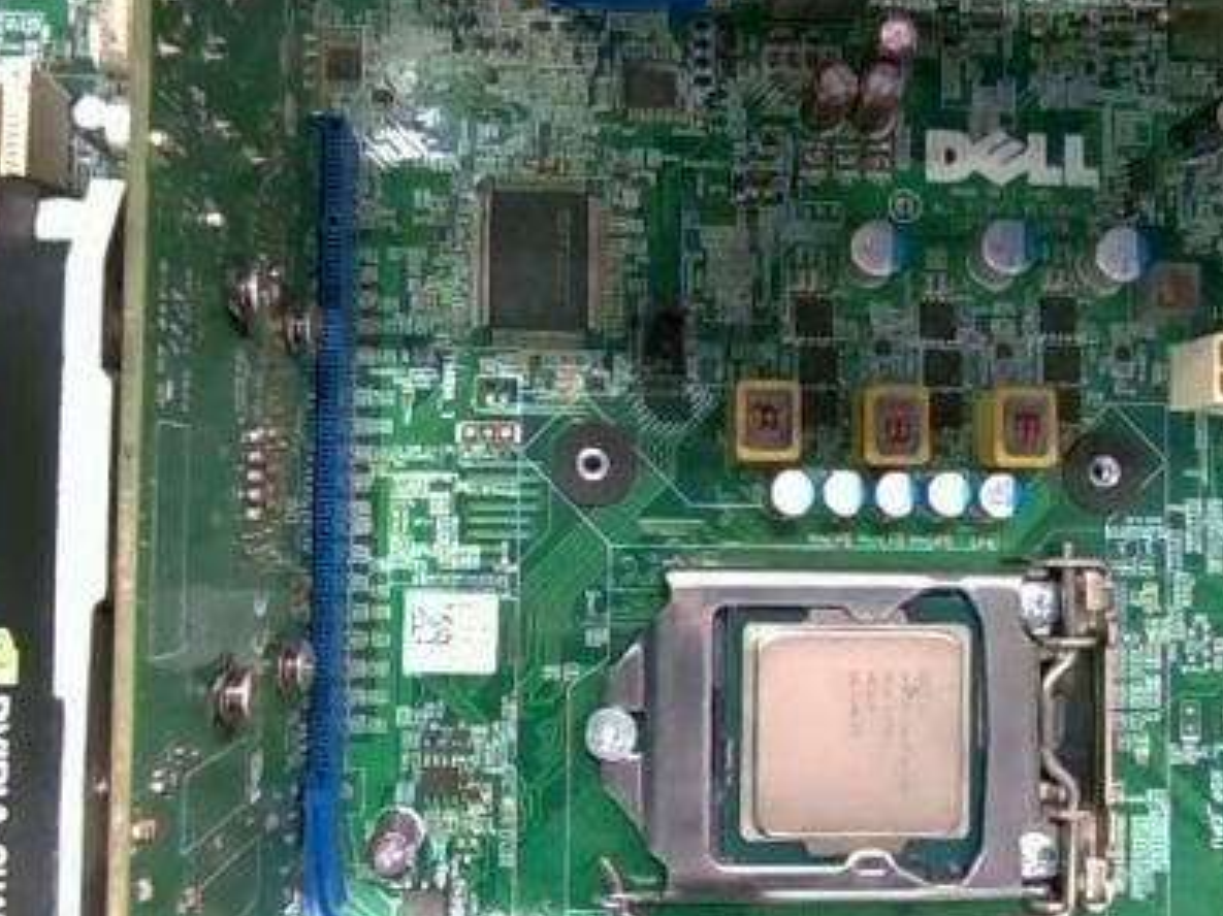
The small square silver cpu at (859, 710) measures 32 mm across.
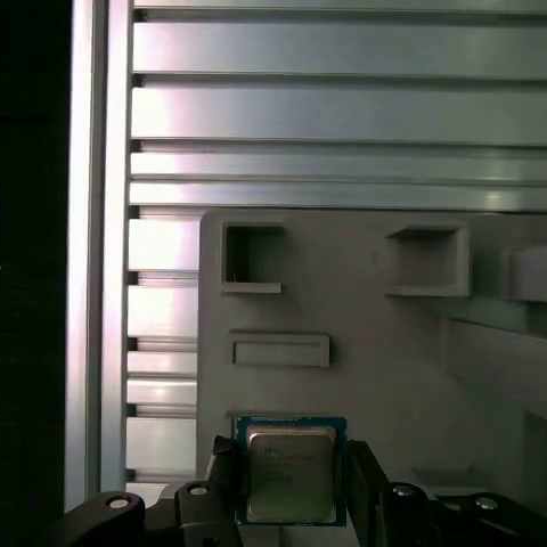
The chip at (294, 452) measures 30 mm across.
